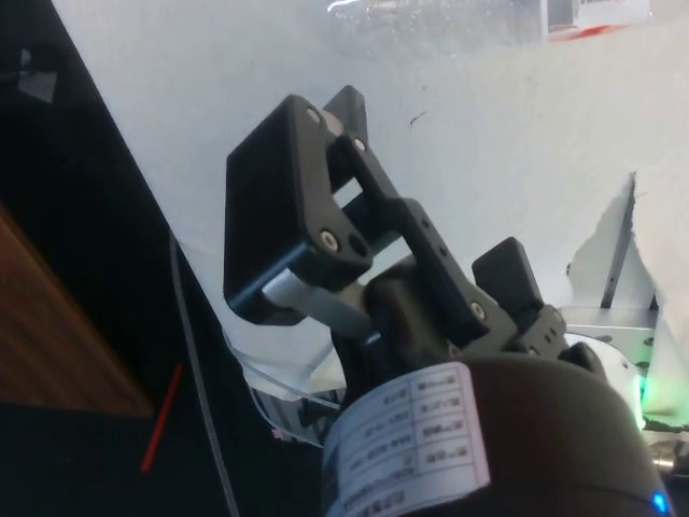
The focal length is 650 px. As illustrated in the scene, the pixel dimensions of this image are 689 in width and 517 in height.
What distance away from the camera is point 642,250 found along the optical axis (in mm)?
486

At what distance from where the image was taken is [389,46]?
409 millimetres

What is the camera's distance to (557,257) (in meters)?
0.533

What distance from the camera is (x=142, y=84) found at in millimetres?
462

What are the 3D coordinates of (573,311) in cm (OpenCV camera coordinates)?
(19.8, 3.6, 57.5)

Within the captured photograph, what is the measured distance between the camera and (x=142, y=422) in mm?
996

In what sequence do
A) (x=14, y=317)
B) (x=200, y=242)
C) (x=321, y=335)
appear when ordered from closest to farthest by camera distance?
(x=200, y=242) < (x=321, y=335) < (x=14, y=317)

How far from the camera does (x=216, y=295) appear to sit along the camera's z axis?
2.148 ft

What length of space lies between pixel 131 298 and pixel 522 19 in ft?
3.205

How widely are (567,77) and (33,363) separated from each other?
0.805 meters

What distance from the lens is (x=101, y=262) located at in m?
1.269

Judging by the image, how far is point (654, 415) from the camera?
25.14 inches

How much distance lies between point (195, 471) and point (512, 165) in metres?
0.679

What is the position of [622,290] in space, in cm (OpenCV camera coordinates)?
(23.1, 1.7, 55.1)

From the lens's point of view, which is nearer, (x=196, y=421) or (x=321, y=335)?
(x=321, y=335)

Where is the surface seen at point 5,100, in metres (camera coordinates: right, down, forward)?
(-0.779, -0.388, 1.509)

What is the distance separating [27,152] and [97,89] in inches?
46.15

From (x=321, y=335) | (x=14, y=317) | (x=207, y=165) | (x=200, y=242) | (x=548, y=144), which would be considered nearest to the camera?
(x=548, y=144)

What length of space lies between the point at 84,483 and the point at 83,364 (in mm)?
191

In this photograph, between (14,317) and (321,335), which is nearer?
(321,335)

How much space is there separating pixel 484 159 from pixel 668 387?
0.988 ft

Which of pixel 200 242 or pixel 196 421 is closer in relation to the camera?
pixel 200 242

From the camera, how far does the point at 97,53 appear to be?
0.447 m
